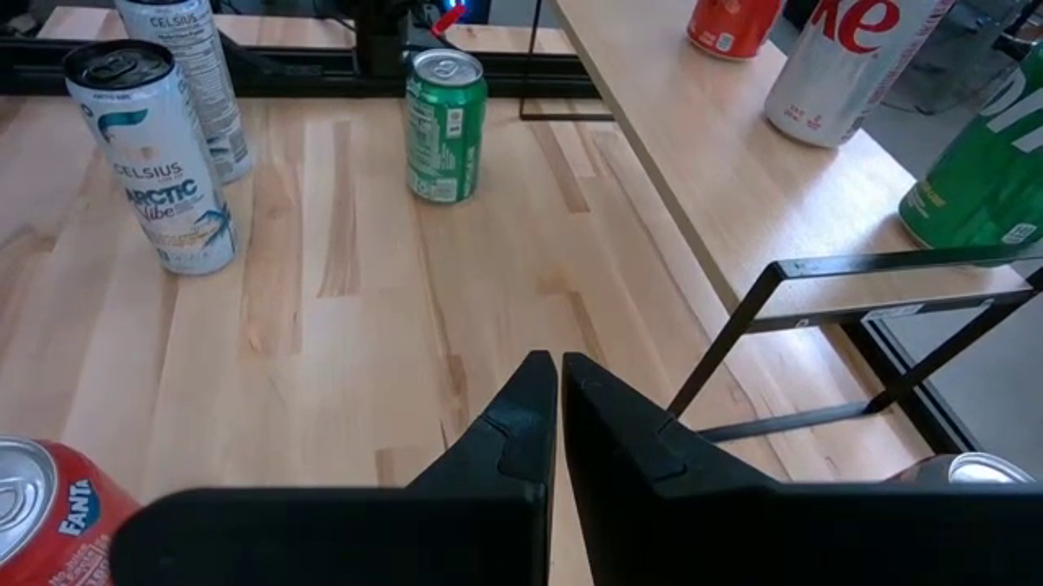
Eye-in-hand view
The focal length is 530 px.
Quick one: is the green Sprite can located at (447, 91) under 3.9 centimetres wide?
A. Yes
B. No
B
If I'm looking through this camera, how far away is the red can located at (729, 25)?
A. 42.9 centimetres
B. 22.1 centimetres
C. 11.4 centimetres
A
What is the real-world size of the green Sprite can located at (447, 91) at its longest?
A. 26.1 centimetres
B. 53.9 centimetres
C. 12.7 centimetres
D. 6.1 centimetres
C
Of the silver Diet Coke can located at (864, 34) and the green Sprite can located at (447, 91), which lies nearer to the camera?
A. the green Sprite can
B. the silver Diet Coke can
B
